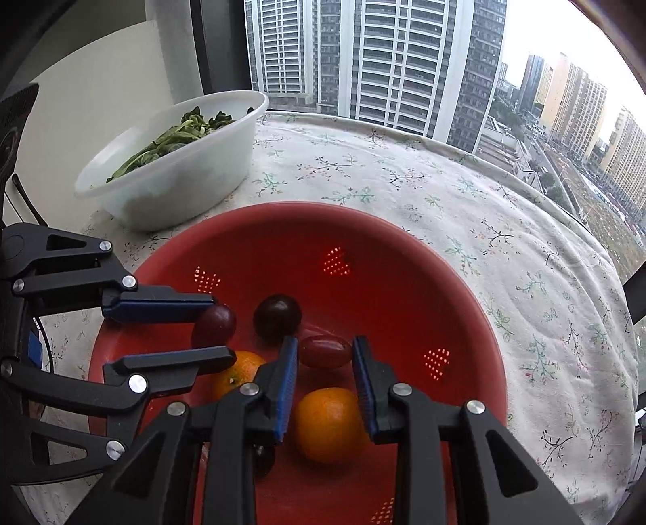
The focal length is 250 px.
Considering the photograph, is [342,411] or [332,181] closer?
[342,411]

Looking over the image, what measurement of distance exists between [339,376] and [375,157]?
250 mm

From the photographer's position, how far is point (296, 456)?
0.353 ft

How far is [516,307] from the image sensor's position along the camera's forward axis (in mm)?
158

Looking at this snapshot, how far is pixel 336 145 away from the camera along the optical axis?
0.287 metres

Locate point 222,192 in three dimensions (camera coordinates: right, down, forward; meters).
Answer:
(-0.098, -0.084, 0.213)

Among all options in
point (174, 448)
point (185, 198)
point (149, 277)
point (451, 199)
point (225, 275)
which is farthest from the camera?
point (451, 199)

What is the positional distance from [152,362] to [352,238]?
0.113 meters

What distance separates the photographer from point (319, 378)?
0.131 meters

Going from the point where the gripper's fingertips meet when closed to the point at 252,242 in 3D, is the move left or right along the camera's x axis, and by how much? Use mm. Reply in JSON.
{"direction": "left", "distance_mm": 43}

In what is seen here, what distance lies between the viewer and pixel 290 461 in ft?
0.346

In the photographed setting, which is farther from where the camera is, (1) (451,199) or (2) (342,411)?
(1) (451,199)

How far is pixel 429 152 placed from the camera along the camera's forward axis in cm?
29.0

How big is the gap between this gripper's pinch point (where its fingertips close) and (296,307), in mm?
29

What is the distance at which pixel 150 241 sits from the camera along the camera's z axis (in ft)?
0.634

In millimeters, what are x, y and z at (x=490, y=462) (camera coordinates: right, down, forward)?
(44, 49, 41)

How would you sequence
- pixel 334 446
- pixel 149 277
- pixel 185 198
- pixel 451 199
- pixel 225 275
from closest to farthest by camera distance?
1. pixel 334 446
2. pixel 149 277
3. pixel 225 275
4. pixel 185 198
5. pixel 451 199

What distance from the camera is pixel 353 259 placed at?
0.449 ft

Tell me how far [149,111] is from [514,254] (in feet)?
2.045

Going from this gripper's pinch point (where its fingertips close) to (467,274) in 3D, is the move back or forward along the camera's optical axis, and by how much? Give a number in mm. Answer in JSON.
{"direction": "forward", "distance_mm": 45}

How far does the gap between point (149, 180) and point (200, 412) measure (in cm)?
16.9

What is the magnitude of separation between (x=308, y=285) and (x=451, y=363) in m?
0.092

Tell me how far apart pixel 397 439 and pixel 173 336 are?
0.126m

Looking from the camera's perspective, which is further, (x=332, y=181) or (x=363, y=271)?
(x=332, y=181)

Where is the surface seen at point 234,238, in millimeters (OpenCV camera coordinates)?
(-51, -23, 134)

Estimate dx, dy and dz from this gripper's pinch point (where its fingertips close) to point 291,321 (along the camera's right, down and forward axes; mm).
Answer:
(-19, -14, 5)

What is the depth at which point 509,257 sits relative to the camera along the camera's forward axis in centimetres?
18.9
